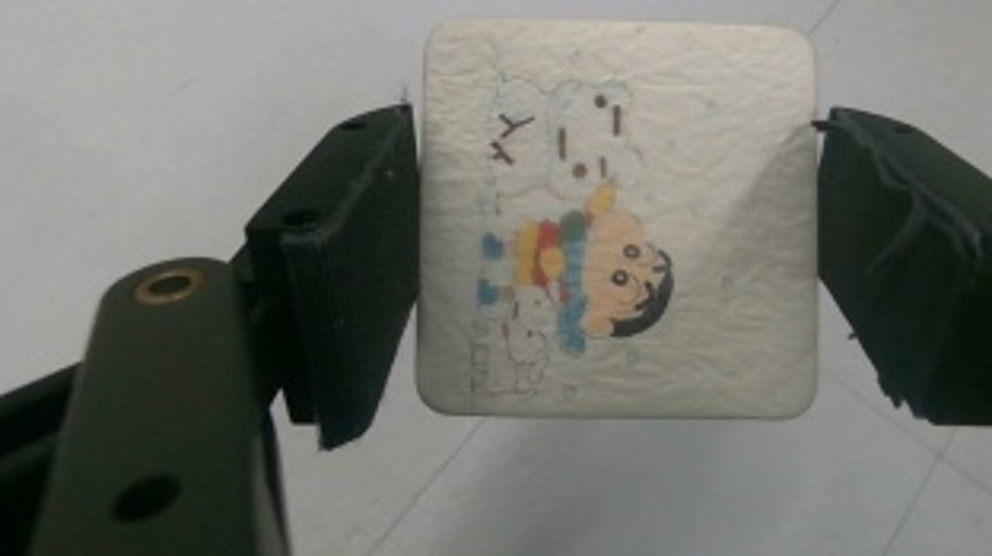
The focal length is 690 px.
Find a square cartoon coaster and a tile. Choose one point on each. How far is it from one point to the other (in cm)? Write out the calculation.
Square cartoon coaster: pixel (615, 303), depth ≈ 10.3 cm
Tile: pixel (580, 509), depth ≈ 15.9 cm
Offset in the image plane ≈ 5.5 cm
Depth offset = 15.9 - 10.3 = 5.6 cm
Total distance = √(offset in the image plane² + depth offset²) = √(5.5² + 5.6²) = 7.8 cm
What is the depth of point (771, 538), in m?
0.159
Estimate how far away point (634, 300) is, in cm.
10.3
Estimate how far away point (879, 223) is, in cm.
9.0
